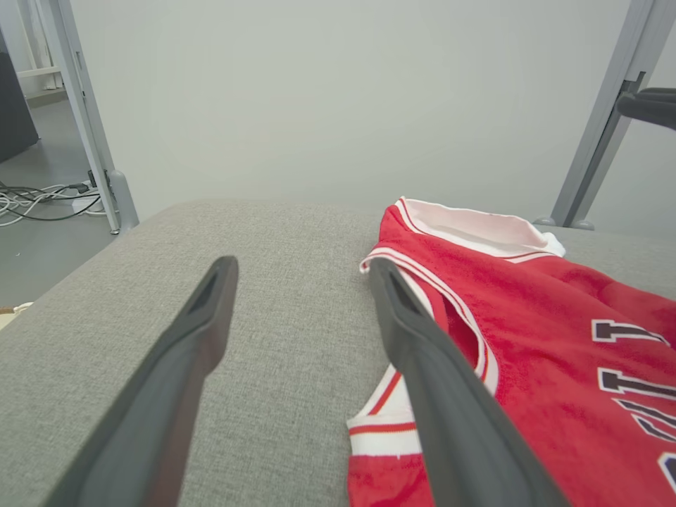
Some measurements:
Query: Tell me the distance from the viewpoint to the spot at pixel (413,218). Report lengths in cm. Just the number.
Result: 31.1
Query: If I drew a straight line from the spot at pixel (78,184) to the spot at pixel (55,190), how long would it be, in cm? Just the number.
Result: 7.7
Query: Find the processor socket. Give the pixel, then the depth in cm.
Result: Not in the image.
